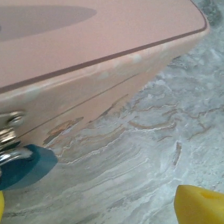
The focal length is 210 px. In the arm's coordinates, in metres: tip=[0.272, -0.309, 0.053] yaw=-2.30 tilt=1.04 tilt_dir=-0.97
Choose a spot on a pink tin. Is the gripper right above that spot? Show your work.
Pink tin: at (72, 55)
Going straight down, the gripper lands at: (65, 208)
Gap right in the picture ≈ -0.026 m, ignoring height (the point only appears right of the landing spot because of the viewpoint)
Gap up in the picture ≈ 0.028 m
Picture right, in the arm's axes = (cos(yaw), sin(yaw)) = (cos(-2.30), sin(-2.30)) = (-0.666, -0.746)
Picture up, in the arm's axes = (-sin(yaw), cos(yaw)) = (0.746, -0.666)
Move = gap right · picture right + gap up · picture up = -0.026 · (-0.666, -0.746) + 0.028 · (0.746, -0.666) = (0.038, 0.001) m
New position = tip + move = (0.272, -0.309) + (0.038, 0.001) = (0.310, -0.308) m
Distance to move = √(0.038² + 0.001²) = 0.038 m
Lined up (within 0.02 m)? 0.038 ≥ 0.02, so no
